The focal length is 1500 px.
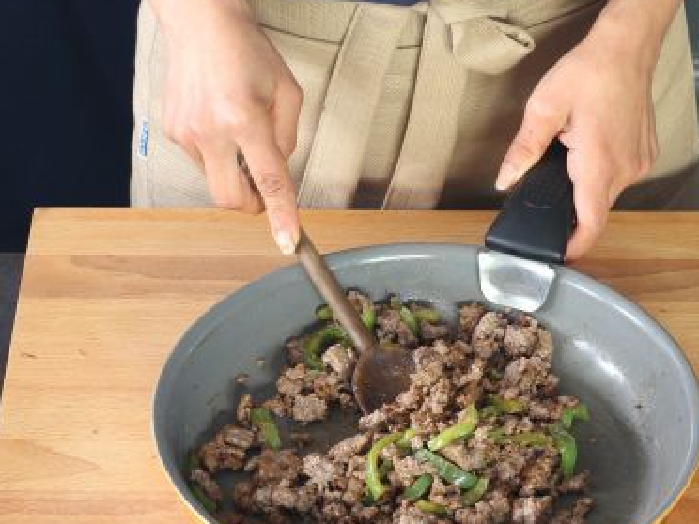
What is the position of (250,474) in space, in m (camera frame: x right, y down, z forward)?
(-0.07, 0.14, 1.02)

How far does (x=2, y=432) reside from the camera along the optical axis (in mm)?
1086

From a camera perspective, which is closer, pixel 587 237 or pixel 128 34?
pixel 587 237

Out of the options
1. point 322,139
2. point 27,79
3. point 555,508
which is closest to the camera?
point 555,508

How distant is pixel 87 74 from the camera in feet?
6.97

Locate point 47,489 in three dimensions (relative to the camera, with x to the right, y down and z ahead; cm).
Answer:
(-21, 16, 104)

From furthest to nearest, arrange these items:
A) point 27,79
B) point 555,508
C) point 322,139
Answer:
point 27,79 > point 322,139 > point 555,508

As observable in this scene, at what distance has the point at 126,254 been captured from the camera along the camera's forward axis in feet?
4.07

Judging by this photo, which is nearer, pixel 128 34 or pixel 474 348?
pixel 474 348

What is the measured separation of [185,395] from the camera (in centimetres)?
103

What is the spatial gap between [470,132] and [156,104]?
294mm

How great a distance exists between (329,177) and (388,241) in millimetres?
106

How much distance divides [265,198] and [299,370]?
0.13 m

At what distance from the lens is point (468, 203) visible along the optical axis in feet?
4.53

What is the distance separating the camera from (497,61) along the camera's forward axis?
1261 millimetres

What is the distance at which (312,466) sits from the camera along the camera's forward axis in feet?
3.29

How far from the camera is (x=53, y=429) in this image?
1.09 meters

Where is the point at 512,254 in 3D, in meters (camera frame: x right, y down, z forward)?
(0.12, -0.01, 1.08)

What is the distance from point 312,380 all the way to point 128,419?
0.45ft

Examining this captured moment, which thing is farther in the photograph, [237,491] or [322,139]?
[322,139]

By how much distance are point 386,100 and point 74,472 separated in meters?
0.44

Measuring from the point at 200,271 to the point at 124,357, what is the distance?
110mm

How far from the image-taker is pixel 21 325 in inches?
46.3
